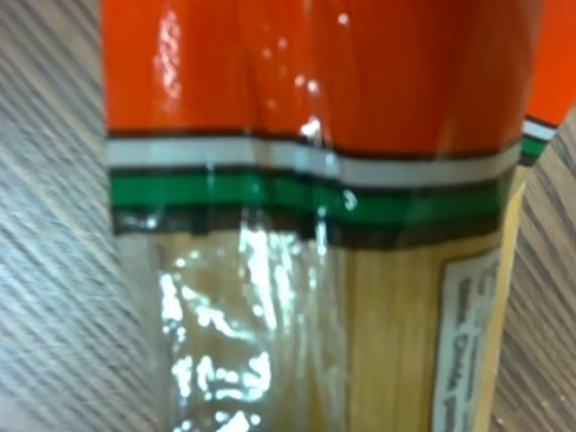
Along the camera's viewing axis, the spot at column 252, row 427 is 7 centimetres out.
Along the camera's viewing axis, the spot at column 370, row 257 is 6 centimetres out.
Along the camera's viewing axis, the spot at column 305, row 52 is 6 centimetres out.
